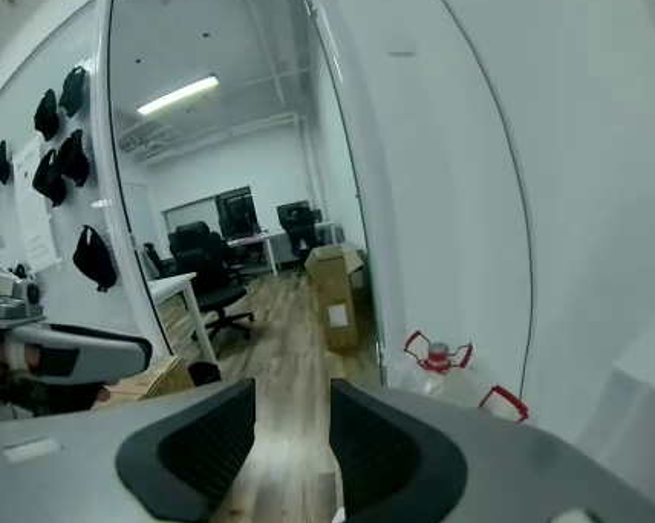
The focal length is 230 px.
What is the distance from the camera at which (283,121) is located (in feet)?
13.441

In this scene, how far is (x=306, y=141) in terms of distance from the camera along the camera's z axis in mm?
4260

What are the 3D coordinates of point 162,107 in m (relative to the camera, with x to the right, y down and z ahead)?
(-2.466, -2.464, 2.660)

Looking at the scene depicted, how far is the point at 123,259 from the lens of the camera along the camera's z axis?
68.0 cm

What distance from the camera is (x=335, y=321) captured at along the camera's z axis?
156.2 centimetres

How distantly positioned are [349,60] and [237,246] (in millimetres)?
4000

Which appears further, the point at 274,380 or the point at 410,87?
the point at 274,380

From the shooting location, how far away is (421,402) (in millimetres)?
77

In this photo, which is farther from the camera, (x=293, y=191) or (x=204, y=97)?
(x=293, y=191)

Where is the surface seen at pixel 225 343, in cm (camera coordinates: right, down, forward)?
(-91.3, 75.3, 189.2)

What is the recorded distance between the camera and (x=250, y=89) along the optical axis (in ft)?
10.026

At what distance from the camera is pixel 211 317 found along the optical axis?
8.017 ft

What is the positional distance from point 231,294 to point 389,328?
1521 mm

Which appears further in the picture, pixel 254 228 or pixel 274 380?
pixel 254 228

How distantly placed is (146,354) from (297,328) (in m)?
1.995

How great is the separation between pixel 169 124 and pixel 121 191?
374.8 cm

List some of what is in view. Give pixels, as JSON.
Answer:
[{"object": "glass door", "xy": [216, 185]}]

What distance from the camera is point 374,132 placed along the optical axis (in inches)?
26.10
